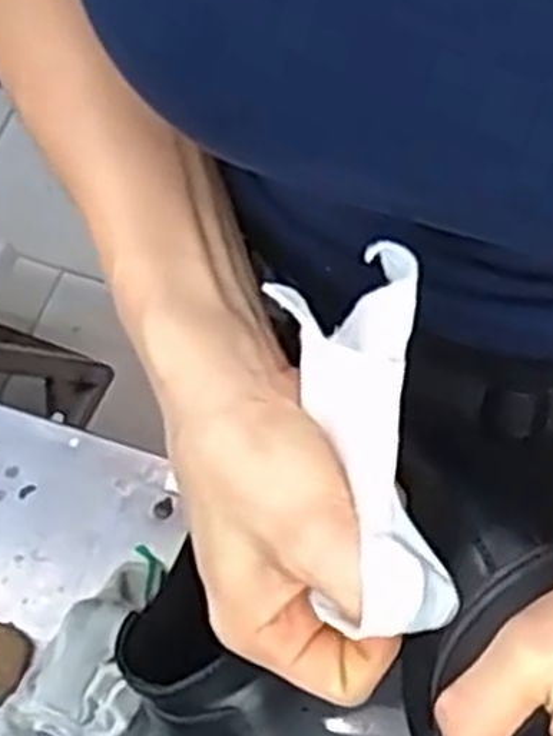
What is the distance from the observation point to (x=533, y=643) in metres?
0.26

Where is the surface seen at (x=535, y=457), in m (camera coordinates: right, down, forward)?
(0.093, 0.032, 0.369)

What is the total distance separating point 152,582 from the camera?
562mm

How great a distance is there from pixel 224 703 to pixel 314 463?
0.15 meters

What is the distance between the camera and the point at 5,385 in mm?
1589

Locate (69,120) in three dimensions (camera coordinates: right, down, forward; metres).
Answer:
(-0.066, -0.078, 0.368)

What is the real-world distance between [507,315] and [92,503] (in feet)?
1.17

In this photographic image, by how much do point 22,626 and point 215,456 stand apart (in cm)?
33.1

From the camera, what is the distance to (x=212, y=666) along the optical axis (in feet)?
1.28

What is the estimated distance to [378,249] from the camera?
298mm

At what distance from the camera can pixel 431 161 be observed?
25.4 centimetres

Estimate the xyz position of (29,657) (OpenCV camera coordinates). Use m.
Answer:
(-0.134, 0.159, 0.571)

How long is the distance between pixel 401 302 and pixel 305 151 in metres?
0.06

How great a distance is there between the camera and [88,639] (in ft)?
1.70

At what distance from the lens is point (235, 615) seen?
12.33 inches

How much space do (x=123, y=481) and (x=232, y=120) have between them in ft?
1.27

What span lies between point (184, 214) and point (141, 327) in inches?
1.72

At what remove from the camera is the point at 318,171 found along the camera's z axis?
26.7cm
